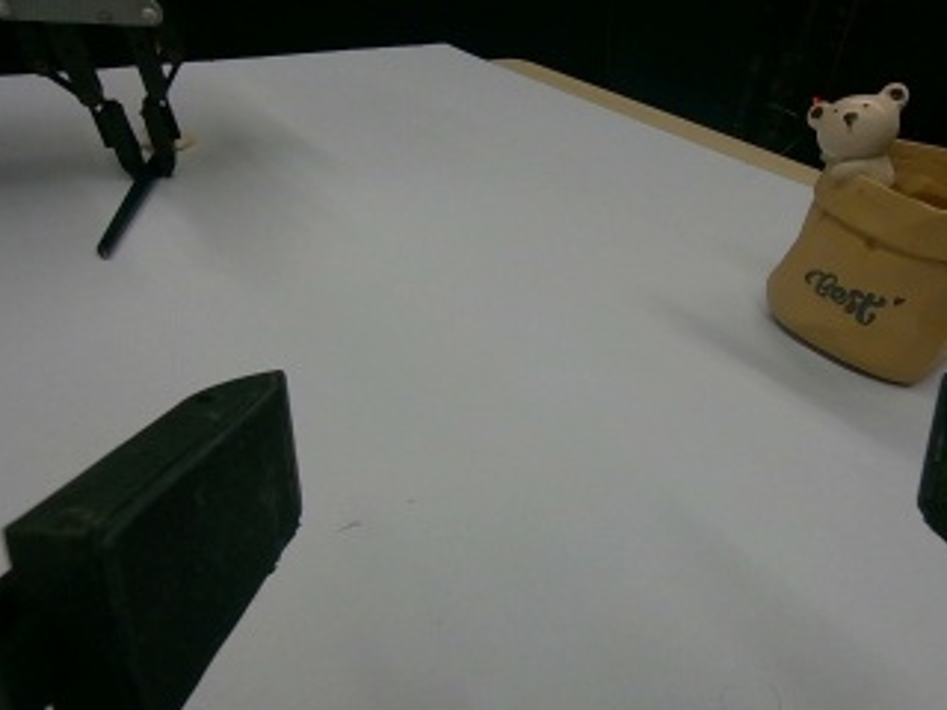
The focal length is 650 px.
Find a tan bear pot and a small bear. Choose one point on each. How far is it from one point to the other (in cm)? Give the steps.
Tan bear pot: pixel (883, 279), depth ≈ 24.2 cm
Small bear: pixel (856, 125), depth ≈ 23.2 cm
Difference across the image ≈ 5.7 cm
Depth difference = 24.2 - 23.2 = 1.0 cm
Straight-line distance = sqrt(difference across the image^2 + depth difference^2) = sqrt(5.7^2 + 1.0^2) = 5.8 cm
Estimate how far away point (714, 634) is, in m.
0.171
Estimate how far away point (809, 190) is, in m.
0.435
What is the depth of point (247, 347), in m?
0.252
